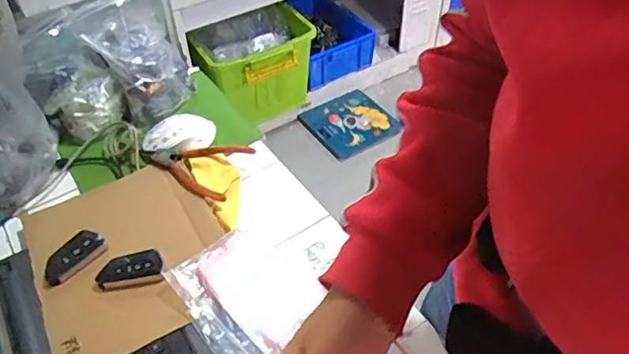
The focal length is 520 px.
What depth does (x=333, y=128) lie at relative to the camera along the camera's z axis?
177.0 cm

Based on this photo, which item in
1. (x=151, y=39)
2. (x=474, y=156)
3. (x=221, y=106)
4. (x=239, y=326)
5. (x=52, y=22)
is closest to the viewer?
(x=474, y=156)

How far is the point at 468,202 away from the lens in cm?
34.5

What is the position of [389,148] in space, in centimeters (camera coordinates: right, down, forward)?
(24.4, -9.2, 171.7)

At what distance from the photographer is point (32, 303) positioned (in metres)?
0.567

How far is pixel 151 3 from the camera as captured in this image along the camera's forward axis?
749 millimetres

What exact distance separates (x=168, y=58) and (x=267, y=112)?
907 millimetres

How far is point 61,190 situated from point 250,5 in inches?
36.41

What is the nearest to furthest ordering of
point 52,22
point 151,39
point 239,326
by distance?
point 239,326 < point 52,22 < point 151,39

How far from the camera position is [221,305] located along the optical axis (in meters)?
0.540

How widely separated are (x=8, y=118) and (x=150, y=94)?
18.0cm

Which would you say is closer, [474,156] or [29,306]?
[474,156]

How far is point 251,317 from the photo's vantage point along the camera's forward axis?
536 mm

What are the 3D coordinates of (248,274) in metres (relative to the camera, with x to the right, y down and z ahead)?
(-0.073, 0.108, 0.578)

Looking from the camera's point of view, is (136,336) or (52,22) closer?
(136,336)

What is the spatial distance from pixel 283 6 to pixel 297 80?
22.9 centimetres

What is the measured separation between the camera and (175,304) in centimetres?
55.1

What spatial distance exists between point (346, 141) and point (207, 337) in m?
1.256

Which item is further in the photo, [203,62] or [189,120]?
[203,62]

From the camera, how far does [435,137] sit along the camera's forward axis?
0.351 meters

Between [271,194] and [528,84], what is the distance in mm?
488

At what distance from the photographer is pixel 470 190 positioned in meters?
0.343

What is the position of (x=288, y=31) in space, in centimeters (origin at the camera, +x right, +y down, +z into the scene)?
(-8.2, -45.1, 162.3)
